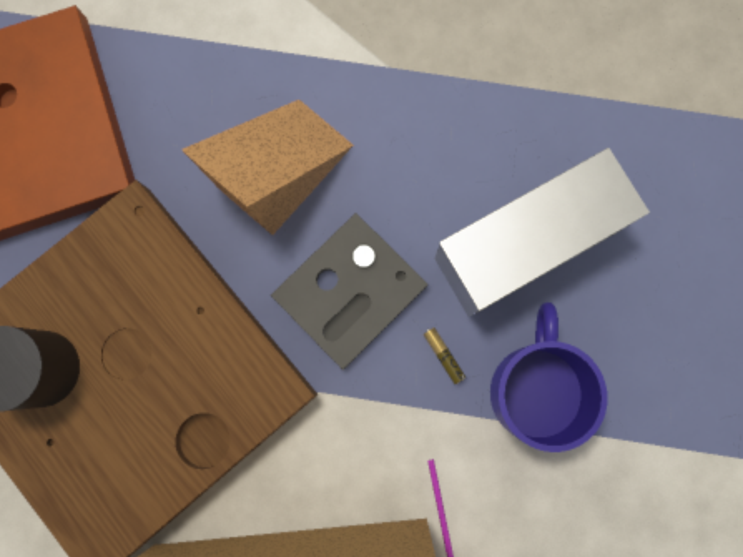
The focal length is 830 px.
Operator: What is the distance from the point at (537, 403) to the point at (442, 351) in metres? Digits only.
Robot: 0.080
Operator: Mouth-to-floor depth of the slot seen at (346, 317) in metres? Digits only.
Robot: 0.010
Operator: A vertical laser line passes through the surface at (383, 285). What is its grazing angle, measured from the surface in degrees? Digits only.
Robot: 90
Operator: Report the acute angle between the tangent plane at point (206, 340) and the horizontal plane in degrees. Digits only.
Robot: 0
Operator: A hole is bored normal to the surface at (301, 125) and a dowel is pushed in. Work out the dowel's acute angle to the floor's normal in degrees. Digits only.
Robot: 50
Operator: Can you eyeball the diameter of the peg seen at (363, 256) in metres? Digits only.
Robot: 0.015
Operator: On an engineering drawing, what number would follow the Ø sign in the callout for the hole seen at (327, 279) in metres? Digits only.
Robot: 0.016
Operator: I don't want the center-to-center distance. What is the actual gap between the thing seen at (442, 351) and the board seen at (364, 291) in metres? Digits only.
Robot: 0.023
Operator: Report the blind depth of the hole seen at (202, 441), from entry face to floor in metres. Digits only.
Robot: 0.013
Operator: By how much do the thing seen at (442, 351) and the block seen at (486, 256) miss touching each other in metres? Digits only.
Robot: 0.026
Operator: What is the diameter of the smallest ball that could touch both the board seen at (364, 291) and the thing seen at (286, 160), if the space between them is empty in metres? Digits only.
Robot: 0.034
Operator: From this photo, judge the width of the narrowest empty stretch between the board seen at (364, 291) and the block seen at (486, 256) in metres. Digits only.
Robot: 0.015
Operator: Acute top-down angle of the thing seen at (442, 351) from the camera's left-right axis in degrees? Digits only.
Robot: 58
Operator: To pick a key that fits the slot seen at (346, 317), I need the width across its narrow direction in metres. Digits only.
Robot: 0.015
